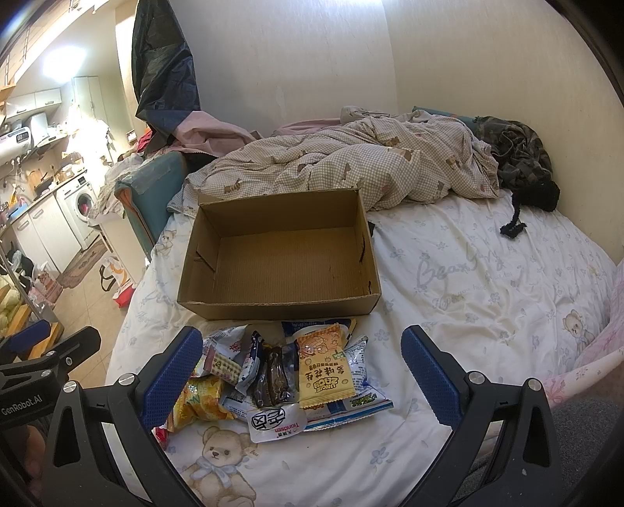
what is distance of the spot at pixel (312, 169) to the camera 636 mm.
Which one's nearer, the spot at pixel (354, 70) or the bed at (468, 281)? The bed at (468, 281).
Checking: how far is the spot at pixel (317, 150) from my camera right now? 718 mm.
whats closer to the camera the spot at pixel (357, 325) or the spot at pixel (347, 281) The spot at pixel (357, 325).
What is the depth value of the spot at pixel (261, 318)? 349 mm.
